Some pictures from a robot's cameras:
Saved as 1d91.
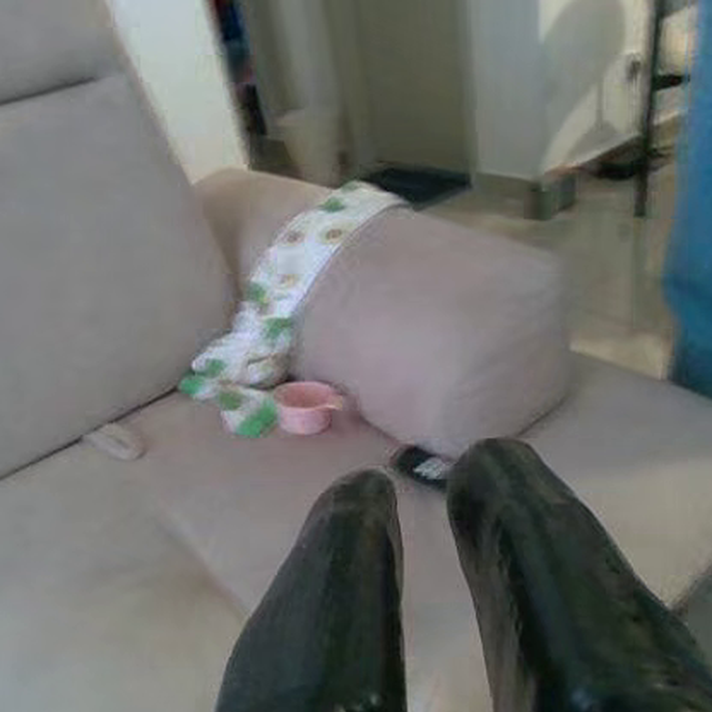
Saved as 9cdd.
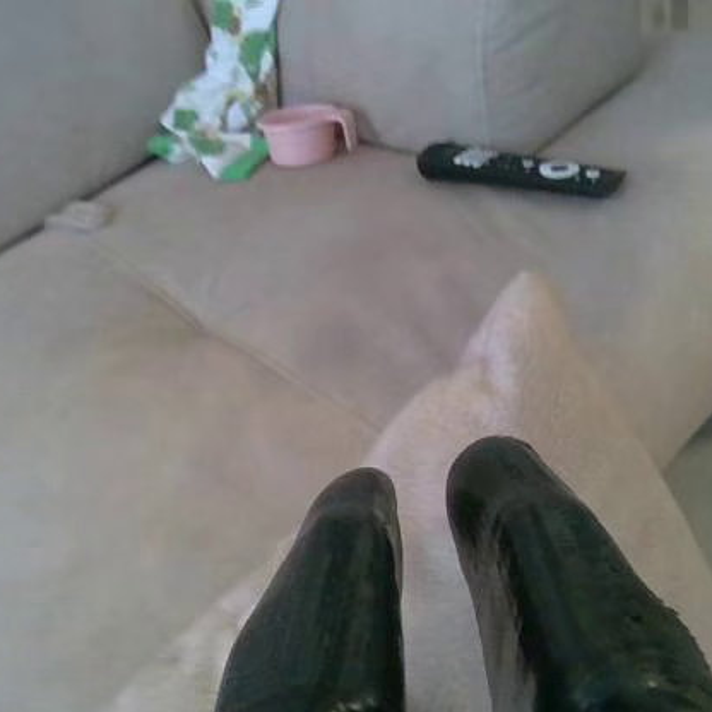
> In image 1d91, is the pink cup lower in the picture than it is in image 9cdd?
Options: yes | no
yes
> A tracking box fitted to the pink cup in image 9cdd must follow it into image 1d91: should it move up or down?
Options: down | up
down
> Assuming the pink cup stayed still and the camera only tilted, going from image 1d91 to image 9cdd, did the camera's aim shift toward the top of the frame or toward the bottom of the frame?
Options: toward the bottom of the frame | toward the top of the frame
toward the bottom of the frame
